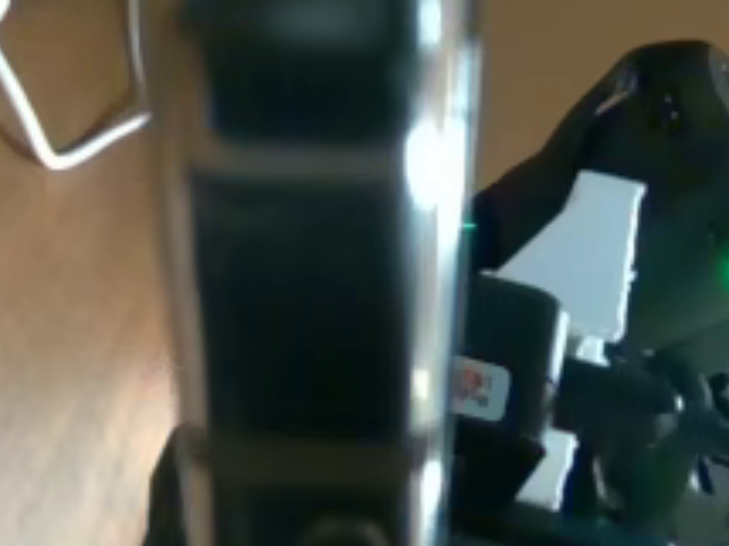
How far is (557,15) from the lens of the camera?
2.873 ft

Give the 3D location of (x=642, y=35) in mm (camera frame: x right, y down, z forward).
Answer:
(221, -189, 874)

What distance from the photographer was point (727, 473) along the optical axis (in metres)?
0.295

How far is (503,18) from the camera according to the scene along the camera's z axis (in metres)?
0.883

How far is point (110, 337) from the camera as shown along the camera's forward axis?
683 mm

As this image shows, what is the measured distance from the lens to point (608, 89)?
251 mm

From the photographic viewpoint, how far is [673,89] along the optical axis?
9.22 inches

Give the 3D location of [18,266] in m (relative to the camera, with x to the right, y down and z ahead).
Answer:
(-0.182, -0.004, 0.578)

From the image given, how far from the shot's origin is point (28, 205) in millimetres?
605

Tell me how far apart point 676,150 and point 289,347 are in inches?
7.62

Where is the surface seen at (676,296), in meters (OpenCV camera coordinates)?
(0.068, 0.005, 0.242)

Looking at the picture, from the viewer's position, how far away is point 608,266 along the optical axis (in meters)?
0.176

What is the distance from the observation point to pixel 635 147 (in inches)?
9.28
